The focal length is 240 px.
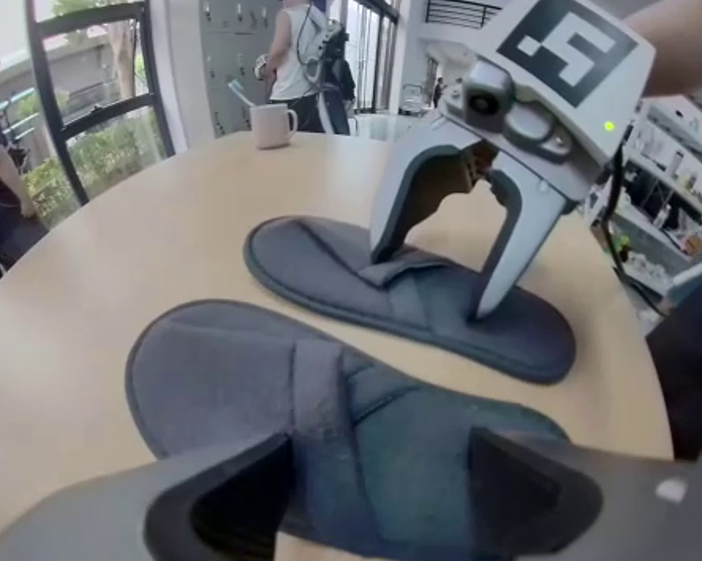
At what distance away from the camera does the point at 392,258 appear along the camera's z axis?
17.2cm

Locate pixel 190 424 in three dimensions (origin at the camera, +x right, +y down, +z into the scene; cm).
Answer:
(-7.1, 6.0, 8.1)

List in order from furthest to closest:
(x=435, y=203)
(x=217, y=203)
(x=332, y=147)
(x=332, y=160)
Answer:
(x=332, y=147)
(x=332, y=160)
(x=217, y=203)
(x=435, y=203)

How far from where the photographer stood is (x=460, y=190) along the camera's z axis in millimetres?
184

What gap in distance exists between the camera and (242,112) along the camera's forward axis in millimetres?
1745

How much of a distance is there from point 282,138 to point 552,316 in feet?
1.93

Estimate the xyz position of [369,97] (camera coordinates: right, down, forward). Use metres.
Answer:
(0.340, -4.072, 4.674)

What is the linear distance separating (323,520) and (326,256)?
6.05 inches

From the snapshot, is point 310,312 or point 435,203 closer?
point 310,312

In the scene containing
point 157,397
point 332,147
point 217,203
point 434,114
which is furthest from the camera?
point 332,147

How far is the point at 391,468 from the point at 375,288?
0.348ft

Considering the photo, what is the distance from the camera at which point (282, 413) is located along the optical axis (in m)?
0.09

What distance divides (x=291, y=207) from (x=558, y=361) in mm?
282

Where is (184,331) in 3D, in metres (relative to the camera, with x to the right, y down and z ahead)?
(-0.089, 0.024, 0.111)

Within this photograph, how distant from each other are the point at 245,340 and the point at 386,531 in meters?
0.10

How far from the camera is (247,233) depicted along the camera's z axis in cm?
22.5

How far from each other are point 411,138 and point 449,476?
17.9cm

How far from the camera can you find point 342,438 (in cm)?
8.2

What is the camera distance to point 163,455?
7.2 centimetres

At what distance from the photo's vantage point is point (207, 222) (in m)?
0.25

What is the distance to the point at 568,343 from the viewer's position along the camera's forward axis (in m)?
0.12

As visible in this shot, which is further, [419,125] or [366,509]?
[419,125]

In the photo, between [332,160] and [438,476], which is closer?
[438,476]
